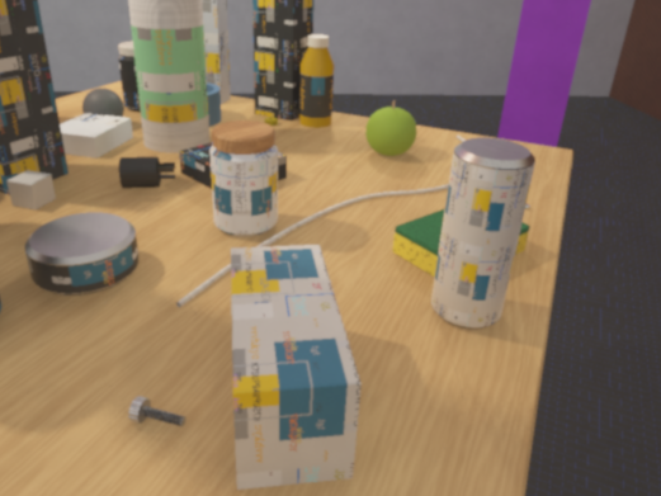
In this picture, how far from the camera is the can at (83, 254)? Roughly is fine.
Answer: 42cm
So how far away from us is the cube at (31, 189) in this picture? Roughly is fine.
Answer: 54cm
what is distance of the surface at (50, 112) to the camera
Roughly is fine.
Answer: 59cm
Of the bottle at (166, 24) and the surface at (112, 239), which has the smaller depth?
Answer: the surface at (112, 239)
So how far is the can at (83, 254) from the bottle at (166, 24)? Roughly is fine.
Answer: 34cm
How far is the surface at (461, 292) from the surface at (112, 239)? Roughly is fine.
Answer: 28cm
